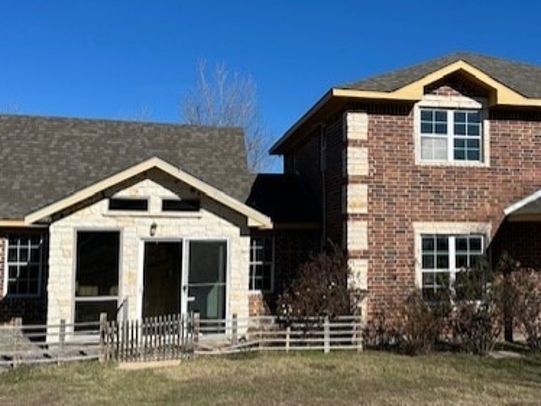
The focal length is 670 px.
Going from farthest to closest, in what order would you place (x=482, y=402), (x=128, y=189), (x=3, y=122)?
(x=3, y=122), (x=128, y=189), (x=482, y=402)

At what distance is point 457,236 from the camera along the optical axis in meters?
15.5

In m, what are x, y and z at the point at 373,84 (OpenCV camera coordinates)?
(2.43, -2.78, 15.62)

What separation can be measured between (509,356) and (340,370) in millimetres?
3806

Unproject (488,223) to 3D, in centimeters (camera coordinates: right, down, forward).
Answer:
(515, 48, 1556)

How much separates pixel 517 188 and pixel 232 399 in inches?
366

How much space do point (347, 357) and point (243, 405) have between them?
409 cm

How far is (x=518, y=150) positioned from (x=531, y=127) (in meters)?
0.71

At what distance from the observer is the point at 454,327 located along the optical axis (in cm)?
1392

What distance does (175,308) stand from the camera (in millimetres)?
15251

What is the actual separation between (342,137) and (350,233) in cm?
235

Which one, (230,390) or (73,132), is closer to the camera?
(230,390)

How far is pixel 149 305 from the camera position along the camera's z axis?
49.6 feet

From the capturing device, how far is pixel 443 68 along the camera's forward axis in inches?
602

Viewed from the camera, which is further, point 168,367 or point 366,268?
point 366,268

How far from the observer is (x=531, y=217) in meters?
14.7

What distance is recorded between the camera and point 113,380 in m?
11.3

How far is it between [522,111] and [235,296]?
8208mm

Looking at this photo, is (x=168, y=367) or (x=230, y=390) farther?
(x=168, y=367)

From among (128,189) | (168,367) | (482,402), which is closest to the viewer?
(482,402)

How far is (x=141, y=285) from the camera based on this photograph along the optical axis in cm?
1485

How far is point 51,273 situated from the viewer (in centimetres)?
1449

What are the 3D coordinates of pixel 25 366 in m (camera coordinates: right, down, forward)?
(-4.32, 2.90, 12.45)
